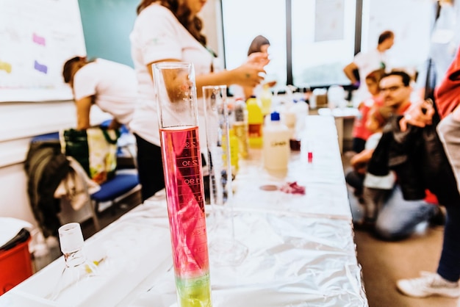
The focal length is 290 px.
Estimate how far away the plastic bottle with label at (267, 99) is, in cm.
191.5
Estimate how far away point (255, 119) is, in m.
1.536
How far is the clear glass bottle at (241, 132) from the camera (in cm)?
137.9
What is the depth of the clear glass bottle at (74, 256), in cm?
45.8
